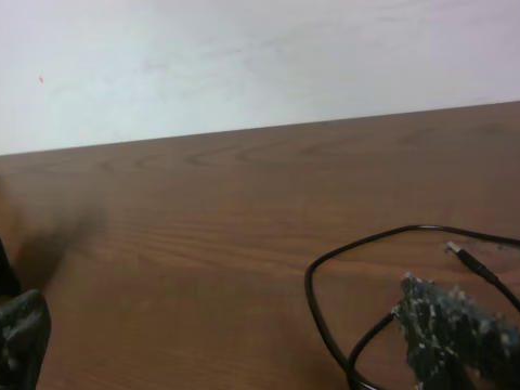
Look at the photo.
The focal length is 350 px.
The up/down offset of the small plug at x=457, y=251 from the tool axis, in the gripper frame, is 9.6 cm down.
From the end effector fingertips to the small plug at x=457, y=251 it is 28.7 cm.
